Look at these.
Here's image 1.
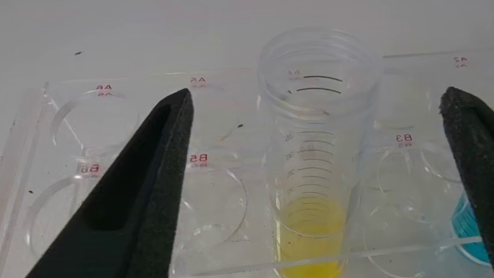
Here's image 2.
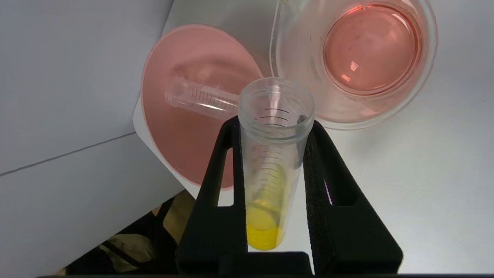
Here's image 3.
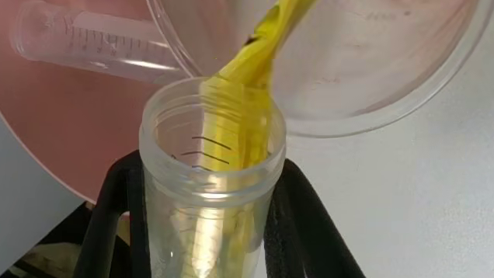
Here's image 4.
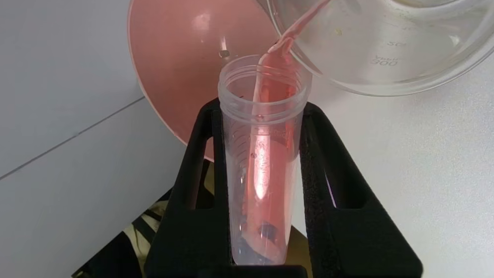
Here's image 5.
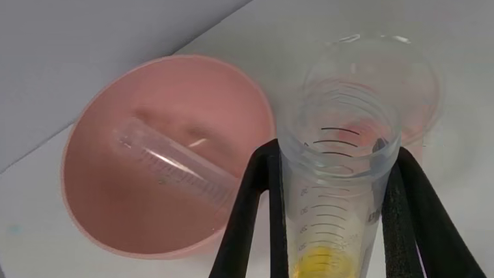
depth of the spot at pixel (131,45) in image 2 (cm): 30.4
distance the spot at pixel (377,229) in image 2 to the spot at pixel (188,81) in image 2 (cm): 24.3
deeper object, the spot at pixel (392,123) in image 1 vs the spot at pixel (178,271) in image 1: spot at pixel (392,123) in image 1
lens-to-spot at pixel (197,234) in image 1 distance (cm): 20.7
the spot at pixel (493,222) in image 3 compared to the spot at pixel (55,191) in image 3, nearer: spot at pixel (493,222) in image 3
